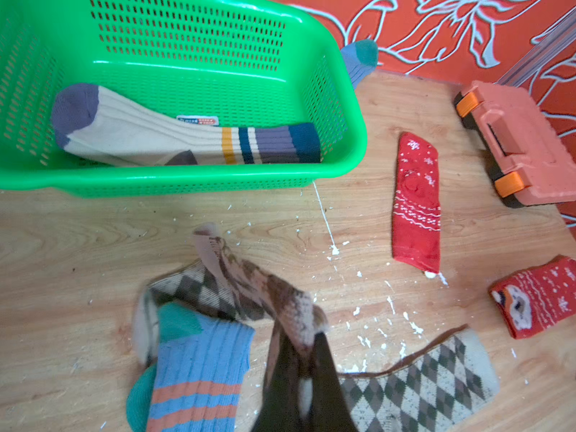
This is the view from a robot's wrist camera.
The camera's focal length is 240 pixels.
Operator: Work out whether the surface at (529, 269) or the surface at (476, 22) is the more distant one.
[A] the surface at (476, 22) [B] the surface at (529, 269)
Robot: [A] the surface at (476, 22)
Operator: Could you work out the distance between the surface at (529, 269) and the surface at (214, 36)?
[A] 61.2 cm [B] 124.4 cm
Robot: [A] 61.2 cm
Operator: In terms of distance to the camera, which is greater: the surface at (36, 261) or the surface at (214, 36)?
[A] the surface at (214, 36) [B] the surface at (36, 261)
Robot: [A] the surface at (214, 36)
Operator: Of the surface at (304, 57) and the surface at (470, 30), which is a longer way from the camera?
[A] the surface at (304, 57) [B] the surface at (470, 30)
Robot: [B] the surface at (470, 30)
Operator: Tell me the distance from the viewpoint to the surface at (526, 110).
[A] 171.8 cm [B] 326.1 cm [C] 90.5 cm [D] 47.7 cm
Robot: [D] 47.7 cm
